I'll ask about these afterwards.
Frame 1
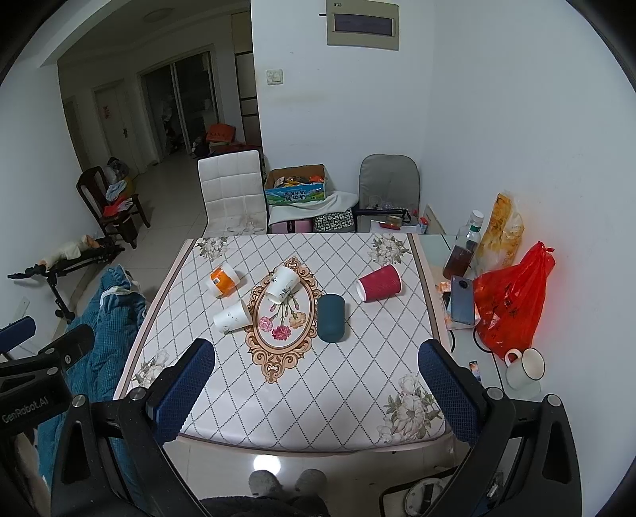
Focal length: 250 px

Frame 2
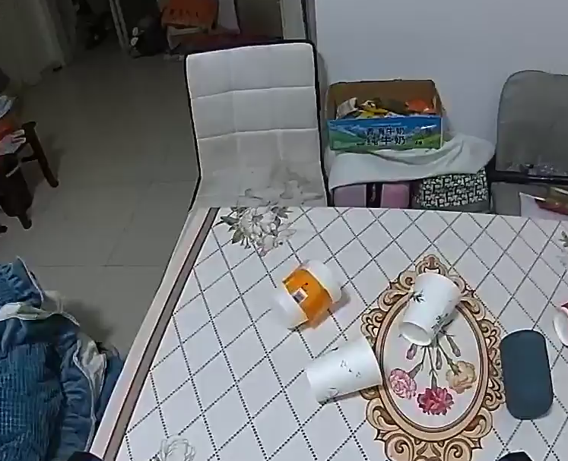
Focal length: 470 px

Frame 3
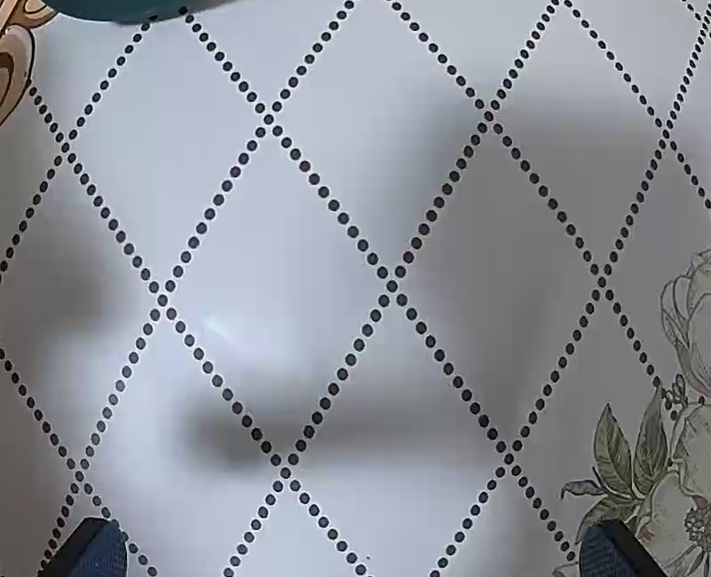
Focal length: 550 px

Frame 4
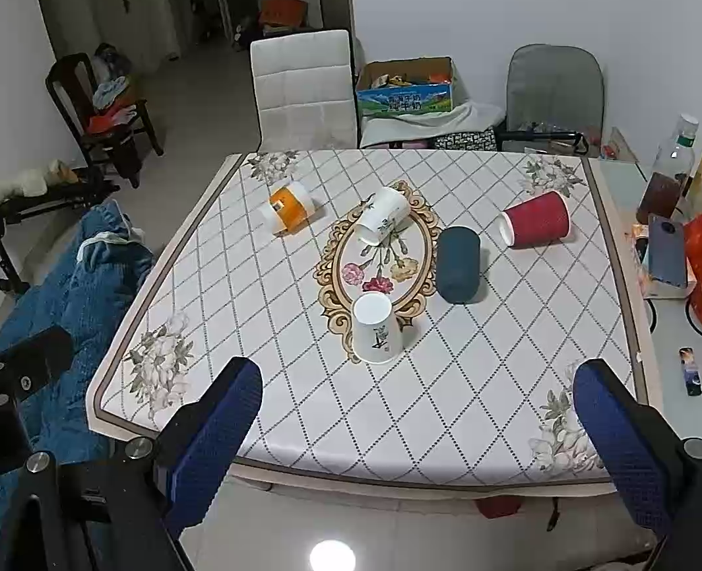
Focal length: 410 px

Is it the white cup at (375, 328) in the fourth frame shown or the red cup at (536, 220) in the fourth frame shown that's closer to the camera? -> white cup
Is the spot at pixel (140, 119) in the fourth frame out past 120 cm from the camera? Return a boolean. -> true
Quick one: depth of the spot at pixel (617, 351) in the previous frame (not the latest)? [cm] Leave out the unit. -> 26
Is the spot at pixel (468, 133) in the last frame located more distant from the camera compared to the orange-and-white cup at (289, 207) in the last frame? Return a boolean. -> true
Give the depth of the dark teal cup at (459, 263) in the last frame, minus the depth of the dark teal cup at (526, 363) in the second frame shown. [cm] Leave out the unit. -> 9
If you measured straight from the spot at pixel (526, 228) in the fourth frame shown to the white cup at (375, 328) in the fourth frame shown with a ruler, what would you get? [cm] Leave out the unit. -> 33
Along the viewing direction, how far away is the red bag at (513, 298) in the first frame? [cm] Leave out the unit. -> 46
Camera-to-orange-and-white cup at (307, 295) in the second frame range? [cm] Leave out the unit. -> 65
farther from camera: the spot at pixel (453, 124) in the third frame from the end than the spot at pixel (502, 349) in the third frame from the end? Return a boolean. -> true
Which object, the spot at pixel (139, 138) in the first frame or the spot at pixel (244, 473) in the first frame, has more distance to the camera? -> spot at pixel (139, 138) in the first frame
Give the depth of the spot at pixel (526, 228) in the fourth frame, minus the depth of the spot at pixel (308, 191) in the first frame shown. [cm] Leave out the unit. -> -66
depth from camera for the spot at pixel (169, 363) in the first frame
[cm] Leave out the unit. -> 54
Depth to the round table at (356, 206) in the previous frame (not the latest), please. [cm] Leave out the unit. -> 25
